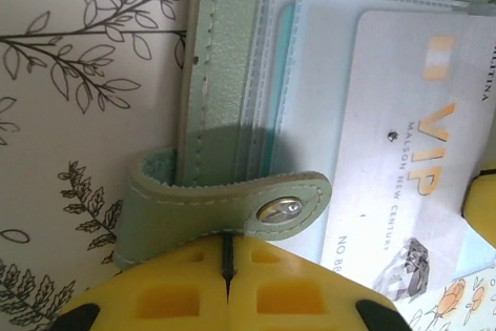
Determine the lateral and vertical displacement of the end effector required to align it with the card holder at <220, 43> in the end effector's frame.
Left by 0.2 centimetres, then up by 4.9 centimetres

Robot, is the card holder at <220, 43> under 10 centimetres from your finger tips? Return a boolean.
True

